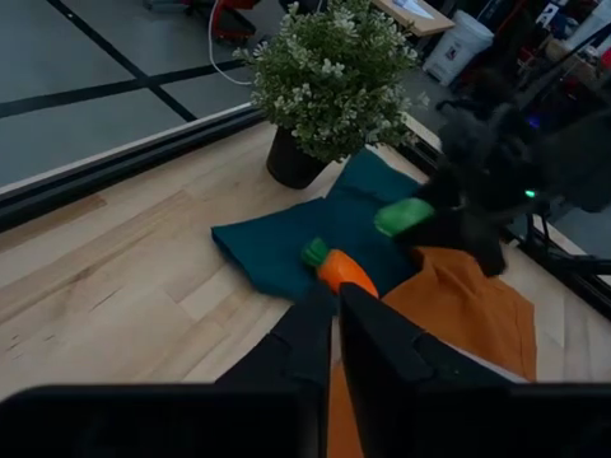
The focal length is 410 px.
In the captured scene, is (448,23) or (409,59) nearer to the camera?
(409,59)

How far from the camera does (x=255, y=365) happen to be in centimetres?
6.3

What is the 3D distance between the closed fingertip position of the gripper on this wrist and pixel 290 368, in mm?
48

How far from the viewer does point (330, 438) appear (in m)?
0.323

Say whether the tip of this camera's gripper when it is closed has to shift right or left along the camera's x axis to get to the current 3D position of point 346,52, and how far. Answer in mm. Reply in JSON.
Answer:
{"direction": "right", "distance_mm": 31}

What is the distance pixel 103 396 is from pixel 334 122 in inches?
15.39

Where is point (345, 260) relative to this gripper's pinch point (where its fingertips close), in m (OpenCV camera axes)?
(0.032, 0.011, 0.308)

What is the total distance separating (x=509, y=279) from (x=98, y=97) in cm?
191.7

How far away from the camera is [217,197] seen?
0.451 metres

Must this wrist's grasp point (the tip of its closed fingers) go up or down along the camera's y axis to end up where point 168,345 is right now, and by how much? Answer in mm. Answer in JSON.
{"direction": "down", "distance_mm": 70}

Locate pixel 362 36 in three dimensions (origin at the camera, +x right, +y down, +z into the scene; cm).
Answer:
(5.4, -18.4, 39.3)

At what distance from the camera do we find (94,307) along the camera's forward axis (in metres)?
0.310

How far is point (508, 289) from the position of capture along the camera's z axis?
1.918ft

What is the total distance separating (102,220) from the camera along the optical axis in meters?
0.364

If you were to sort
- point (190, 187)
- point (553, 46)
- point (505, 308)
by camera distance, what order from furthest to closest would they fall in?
1. point (553, 46)
2. point (505, 308)
3. point (190, 187)

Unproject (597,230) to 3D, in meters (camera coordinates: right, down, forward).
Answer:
(2.312, 0.016, 3.272)

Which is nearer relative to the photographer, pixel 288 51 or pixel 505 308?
pixel 288 51

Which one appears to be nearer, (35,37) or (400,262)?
(400,262)

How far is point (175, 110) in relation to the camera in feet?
6.900

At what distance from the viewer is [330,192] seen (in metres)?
0.547

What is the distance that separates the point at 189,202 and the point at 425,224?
0.244 meters

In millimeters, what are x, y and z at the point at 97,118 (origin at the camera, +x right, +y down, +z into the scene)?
(-912, -482, 1784)

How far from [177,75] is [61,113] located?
0.796 meters

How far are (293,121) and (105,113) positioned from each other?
5.689ft

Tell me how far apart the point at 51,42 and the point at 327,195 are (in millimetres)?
2126

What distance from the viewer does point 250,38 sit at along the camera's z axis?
307.7 cm

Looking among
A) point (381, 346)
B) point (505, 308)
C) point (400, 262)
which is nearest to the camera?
point (381, 346)
